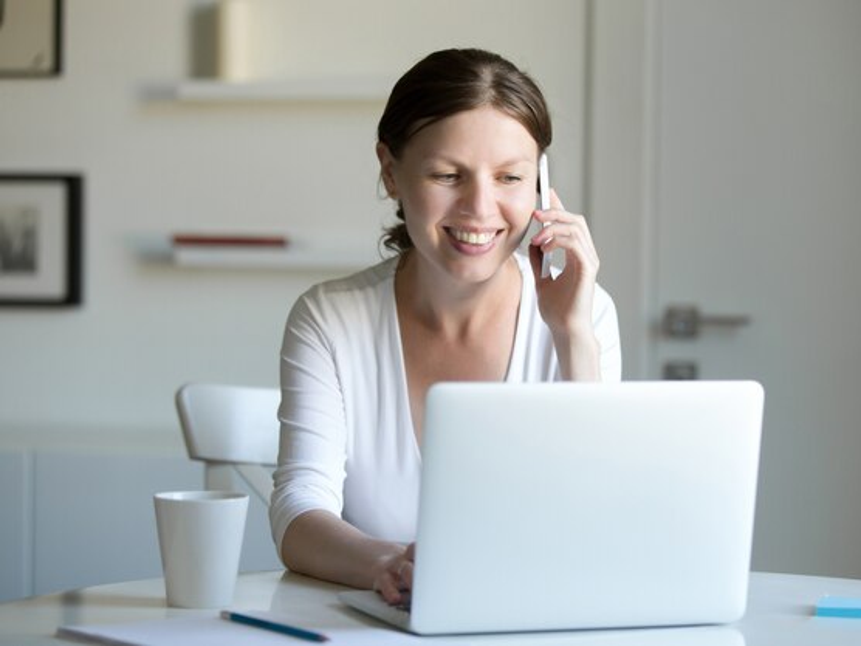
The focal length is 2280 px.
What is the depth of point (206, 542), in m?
2.00
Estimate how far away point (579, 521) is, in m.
1.89
